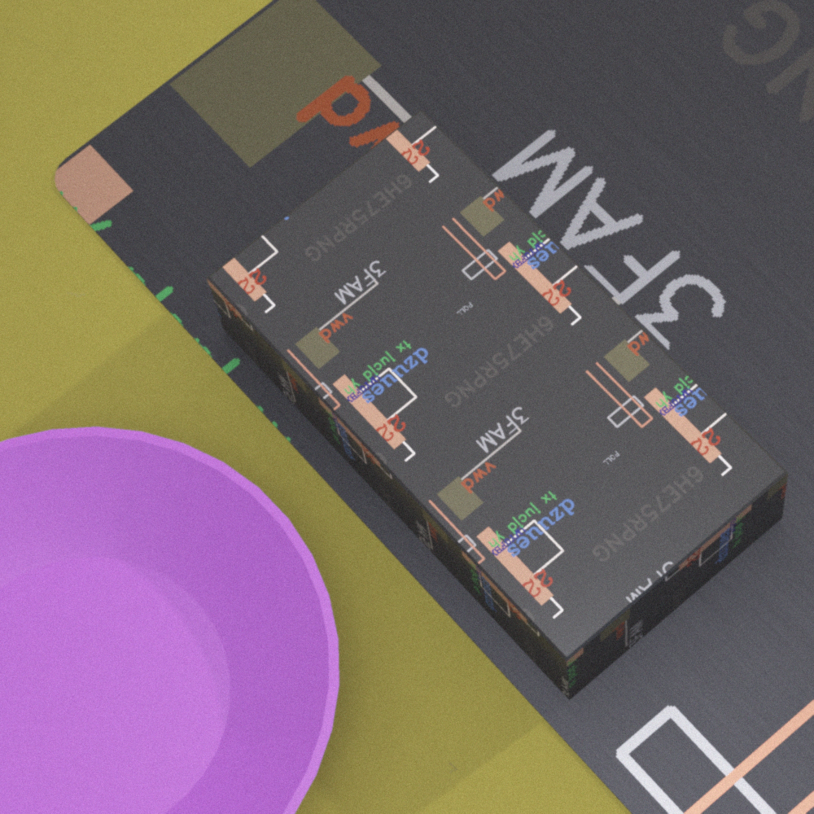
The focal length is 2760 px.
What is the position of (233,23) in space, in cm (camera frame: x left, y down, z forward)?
(5.9, -13.0, 93.4)

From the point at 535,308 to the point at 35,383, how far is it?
166mm

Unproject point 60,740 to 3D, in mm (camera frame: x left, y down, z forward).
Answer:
(104, 101, 833)

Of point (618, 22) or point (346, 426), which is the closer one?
point (346, 426)

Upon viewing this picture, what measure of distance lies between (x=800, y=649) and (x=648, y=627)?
0.05m

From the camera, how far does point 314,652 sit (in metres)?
0.82

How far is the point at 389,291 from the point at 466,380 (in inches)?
1.51

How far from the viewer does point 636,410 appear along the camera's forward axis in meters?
0.82

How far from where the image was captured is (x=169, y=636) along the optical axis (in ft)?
2.77

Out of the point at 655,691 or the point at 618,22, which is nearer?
the point at 655,691

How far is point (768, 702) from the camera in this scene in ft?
2.70

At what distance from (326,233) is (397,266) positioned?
25 mm

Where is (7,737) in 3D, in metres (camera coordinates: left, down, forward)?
(0.121, 0.100, 0.835)

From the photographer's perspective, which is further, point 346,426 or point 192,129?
point 192,129

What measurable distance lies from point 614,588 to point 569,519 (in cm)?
2.5

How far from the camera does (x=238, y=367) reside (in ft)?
2.89

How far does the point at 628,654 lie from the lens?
834 millimetres

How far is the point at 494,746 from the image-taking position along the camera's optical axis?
82.6cm

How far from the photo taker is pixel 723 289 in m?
0.88

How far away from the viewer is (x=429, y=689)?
835 millimetres

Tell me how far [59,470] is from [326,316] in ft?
0.32
